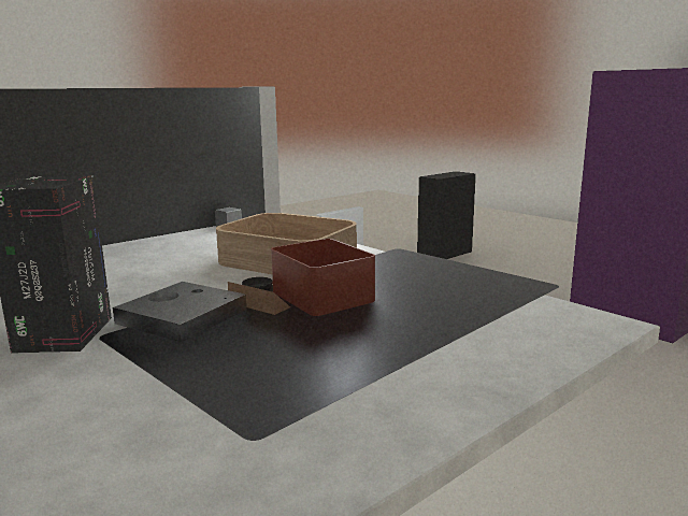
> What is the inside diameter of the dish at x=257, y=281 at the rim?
5.3 cm
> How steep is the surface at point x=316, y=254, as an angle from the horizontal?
90°
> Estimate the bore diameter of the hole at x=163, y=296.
4.9 cm
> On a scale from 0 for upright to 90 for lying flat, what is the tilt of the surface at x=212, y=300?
90°
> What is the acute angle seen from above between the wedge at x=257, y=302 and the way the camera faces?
55°
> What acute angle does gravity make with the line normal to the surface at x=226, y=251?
90°
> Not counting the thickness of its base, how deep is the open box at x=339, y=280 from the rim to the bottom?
7.9 cm
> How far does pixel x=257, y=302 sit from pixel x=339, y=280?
14.1 cm
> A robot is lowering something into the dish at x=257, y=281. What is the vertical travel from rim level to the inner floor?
1.3 cm
